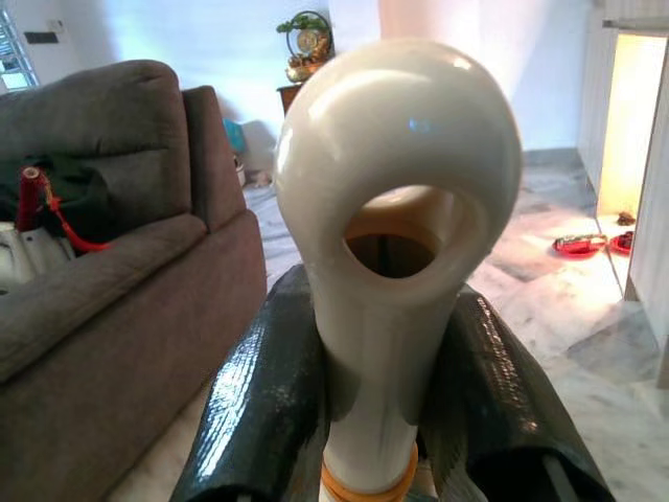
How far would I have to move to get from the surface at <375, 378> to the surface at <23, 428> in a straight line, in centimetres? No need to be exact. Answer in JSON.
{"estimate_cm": 99}
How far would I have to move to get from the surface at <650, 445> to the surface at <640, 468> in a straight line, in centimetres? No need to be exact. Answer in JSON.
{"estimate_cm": 6}
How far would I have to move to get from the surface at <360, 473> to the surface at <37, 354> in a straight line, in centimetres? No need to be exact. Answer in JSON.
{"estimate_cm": 93}
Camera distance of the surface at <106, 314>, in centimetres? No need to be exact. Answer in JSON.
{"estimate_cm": 86}
